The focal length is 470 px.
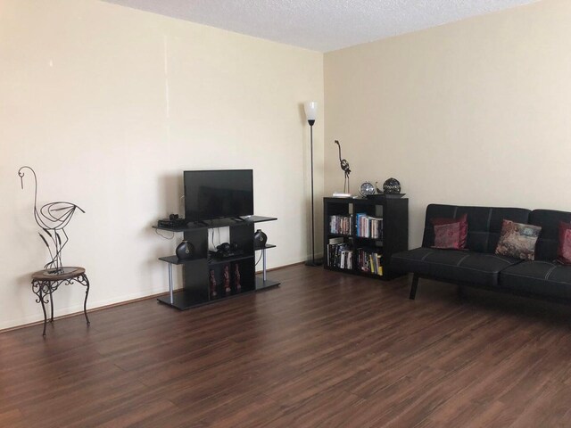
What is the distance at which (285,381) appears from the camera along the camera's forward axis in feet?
8.95

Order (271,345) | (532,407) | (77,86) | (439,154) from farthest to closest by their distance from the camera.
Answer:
(439,154), (77,86), (271,345), (532,407)

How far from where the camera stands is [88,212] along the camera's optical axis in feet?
13.4

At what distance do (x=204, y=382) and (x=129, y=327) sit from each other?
1226 mm

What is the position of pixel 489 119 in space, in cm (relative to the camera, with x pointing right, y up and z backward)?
(198, 92, -455)

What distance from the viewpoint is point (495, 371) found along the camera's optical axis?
2.81 meters

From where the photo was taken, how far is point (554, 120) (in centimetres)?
414

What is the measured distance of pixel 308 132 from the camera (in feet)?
19.4

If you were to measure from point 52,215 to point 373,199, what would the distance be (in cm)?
311

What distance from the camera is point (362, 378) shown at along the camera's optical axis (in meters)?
2.74

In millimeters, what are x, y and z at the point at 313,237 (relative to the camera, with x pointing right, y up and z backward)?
(356, -300, -5930)

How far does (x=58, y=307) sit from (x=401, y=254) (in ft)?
10.1

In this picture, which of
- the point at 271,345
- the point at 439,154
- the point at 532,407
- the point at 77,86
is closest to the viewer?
the point at 532,407

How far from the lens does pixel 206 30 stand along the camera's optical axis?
15.7ft

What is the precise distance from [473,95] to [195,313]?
338 centimetres

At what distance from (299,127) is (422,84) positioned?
5.08 feet

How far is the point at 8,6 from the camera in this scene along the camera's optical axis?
11.7 feet

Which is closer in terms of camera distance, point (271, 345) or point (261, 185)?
point (271, 345)

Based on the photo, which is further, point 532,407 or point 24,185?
point 24,185

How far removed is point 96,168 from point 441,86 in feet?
11.5

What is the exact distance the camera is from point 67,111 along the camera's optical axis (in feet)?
12.8

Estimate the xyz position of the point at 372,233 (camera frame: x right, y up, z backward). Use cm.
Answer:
(95, -21, -512)
